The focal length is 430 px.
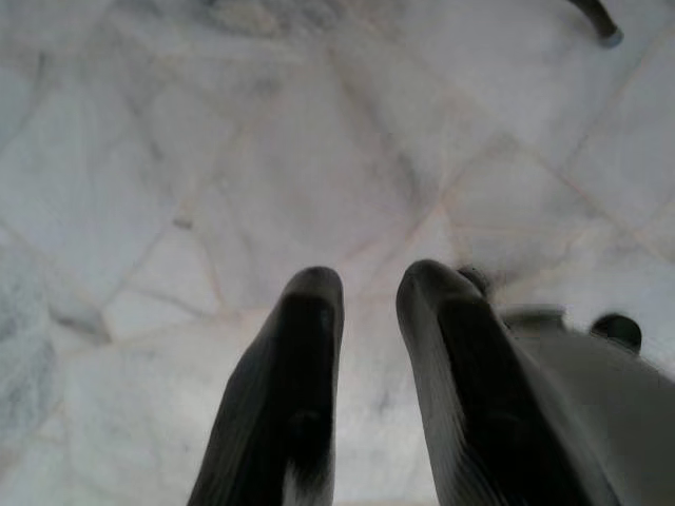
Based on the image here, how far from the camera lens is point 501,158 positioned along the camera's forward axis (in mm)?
631

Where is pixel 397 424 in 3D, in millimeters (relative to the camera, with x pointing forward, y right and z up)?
(641, 85, -263)

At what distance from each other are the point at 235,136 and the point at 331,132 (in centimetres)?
15.3

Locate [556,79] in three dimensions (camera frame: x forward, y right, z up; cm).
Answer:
(61.9, 31.6, 25.0)

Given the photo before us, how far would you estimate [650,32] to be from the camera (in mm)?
602

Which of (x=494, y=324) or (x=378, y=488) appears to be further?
(x=378, y=488)

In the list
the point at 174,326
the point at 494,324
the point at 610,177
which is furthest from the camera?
the point at 174,326

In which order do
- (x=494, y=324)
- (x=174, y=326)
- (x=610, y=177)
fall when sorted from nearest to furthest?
(x=494, y=324) < (x=610, y=177) < (x=174, y=326)

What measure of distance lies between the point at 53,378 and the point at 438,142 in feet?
2.43

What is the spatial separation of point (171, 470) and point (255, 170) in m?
0.51

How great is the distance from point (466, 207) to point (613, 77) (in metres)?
0.28

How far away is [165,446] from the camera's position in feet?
2.26

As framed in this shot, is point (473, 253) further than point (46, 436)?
No

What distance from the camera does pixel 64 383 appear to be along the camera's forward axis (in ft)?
2.32

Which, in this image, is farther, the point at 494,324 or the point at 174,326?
the point at 174,326

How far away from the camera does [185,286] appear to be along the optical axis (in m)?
0.69

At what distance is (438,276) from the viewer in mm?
89

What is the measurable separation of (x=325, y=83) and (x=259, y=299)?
35.2 centimetres

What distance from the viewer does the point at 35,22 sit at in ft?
2.62

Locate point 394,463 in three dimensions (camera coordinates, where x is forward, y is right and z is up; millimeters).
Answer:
(641, 82, -323)

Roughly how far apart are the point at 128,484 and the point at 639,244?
882 mm

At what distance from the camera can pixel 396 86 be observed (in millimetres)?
648

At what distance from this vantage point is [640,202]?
0.61m
